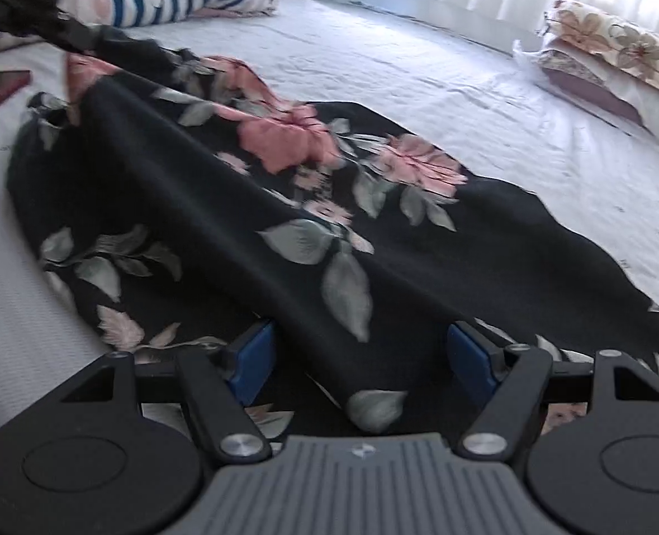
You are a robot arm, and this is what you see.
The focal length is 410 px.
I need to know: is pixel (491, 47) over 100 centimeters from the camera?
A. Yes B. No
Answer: A
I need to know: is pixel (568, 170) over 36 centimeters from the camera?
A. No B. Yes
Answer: B
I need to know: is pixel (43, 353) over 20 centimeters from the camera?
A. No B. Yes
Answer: A
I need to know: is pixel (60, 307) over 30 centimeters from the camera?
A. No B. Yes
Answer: A
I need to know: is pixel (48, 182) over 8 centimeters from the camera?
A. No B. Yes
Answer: B
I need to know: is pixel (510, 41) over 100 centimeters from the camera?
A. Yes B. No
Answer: A
